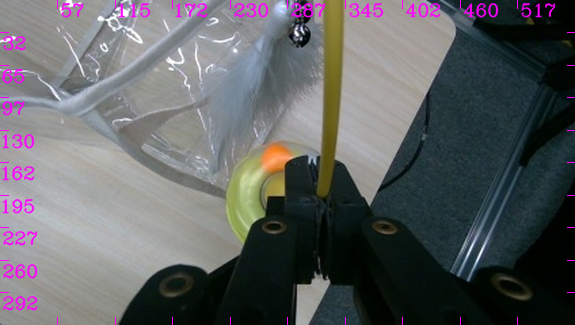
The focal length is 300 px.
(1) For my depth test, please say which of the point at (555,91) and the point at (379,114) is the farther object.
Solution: point at (555,91)
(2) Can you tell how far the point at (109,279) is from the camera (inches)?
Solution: 12.9
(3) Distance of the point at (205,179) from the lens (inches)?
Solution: 13.7
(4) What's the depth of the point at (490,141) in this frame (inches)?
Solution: 42.9
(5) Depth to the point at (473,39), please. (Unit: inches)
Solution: 44.3
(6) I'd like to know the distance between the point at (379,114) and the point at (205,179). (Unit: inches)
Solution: 9.2
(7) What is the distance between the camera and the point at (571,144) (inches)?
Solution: 44.3
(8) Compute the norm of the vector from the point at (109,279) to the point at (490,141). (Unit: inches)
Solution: 48.8
